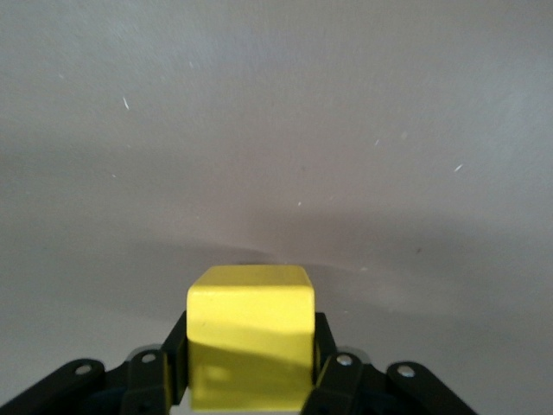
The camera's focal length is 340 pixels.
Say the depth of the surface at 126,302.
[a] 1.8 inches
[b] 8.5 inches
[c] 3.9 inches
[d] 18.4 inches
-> b
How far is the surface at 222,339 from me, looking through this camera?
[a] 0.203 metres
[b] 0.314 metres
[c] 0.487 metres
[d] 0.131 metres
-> d
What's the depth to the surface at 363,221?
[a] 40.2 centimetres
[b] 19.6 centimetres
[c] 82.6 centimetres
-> b
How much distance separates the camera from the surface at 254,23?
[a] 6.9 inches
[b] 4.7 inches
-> a
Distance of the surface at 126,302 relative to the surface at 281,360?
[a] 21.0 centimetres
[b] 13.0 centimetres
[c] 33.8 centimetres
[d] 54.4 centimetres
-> b
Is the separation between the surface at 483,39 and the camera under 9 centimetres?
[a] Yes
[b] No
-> b
